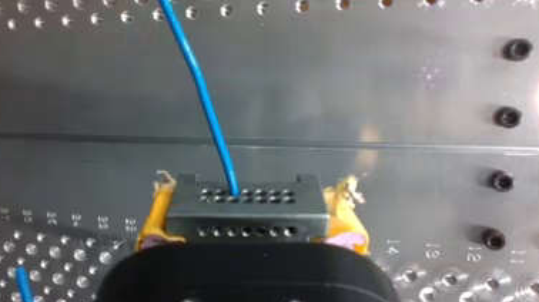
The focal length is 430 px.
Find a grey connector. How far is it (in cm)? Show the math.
Position in the image: (247, 225)
Opposite edges: (170, 207), (325, 207)
Apparent size = 325 - 170 = 155 px
True size ~ 4.3 cm
Distance = focal length * true size / apparent size = 430 * 4.3 / 155 = 11.9 cm
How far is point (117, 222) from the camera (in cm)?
27.7
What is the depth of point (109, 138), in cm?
26.5
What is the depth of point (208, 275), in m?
0.08
